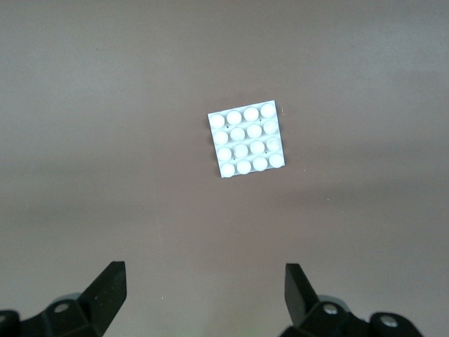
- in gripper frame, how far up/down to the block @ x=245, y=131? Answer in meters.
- You'd move 0.090 m up.
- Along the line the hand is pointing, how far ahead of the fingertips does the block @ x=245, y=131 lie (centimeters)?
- 36.6 cm forward.
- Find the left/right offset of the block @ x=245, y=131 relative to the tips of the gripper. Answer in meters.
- Something like 0.051 m right.
